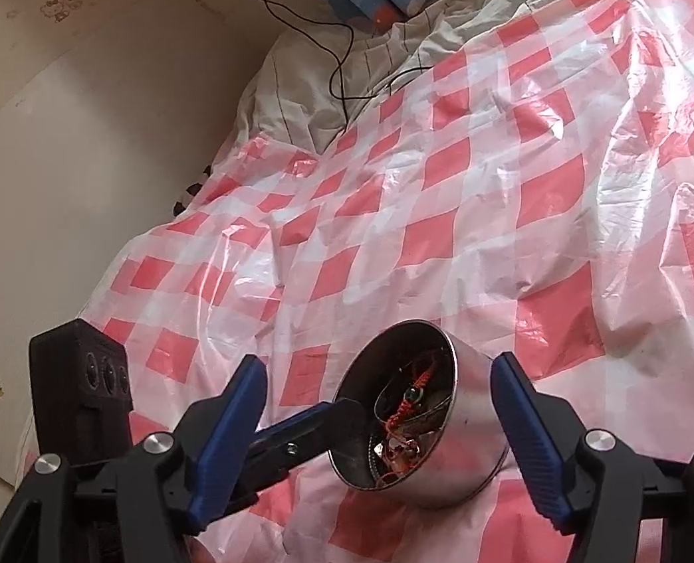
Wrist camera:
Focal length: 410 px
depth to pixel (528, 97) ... 335 millimeters
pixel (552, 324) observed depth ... 197 millimeters
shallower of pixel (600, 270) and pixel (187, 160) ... Pixel (600, 270)
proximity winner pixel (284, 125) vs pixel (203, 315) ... Pixel (203, 315)
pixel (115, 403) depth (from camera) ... 178 millimeters
